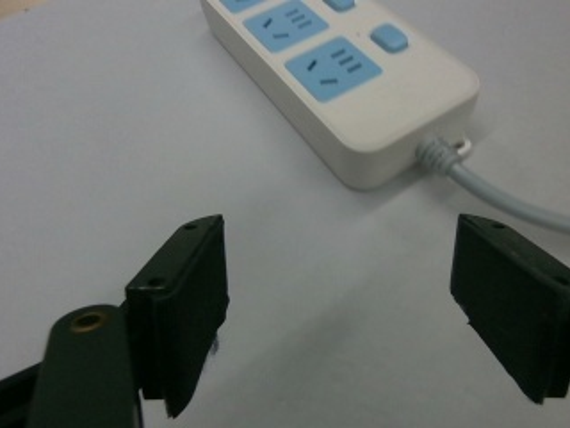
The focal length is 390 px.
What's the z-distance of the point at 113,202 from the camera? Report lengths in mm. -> 192 mm.
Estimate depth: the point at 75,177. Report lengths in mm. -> 204 mm.
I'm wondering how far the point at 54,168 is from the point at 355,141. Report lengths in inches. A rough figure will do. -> 6 in.
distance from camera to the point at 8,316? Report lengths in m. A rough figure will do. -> 0.17 m.
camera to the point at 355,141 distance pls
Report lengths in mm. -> 154 mm.
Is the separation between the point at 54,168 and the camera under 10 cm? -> No.
